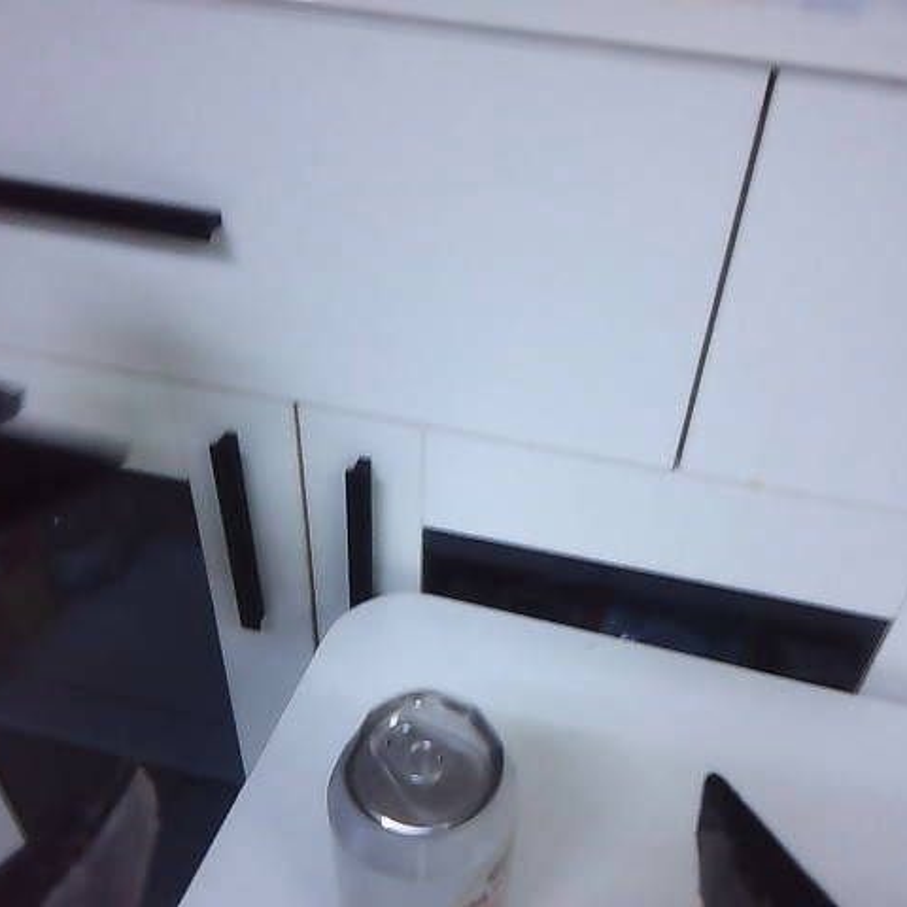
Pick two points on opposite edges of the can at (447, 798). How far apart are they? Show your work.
Real size ~ 6.0 cm
Endpoints: (327, 798), (513, 798)
Size in the image = 513 - 327 = 186 px
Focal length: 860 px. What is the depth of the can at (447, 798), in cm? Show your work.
Depth = focal length * real size / size in the image = 860 * 6.0 / 186 = 27.7 cm
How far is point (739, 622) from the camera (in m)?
0.481
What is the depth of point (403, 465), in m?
0.463
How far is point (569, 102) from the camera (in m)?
0.332
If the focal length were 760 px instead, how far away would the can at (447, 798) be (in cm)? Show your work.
Depth = focal length * real size / size in the image = 760 * 6.0 / 186 = 24.5 cm
